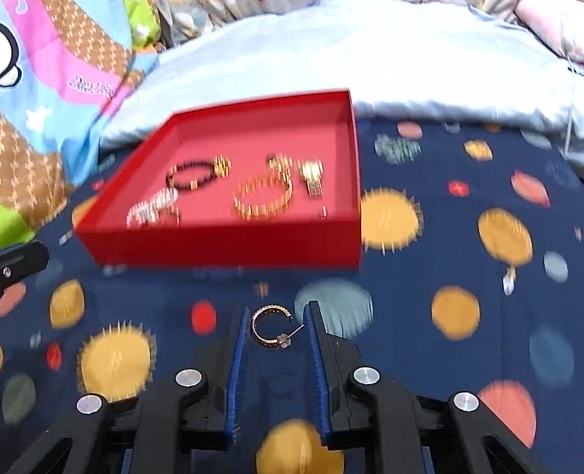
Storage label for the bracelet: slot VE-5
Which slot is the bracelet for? The bracelet is for slot VE-5.
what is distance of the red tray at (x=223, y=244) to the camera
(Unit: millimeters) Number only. 225
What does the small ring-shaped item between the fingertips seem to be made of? It seems to be made of shiny metal.
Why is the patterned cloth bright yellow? The cloth isn't bright yellow; it's dark navy blue with coloured spots.
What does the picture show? A black gripper with blue fingertips is over a small ring-shaped piece of jewellery on a dark blue patterned cloth, in front of an open box holding bracelets and other jewellery.
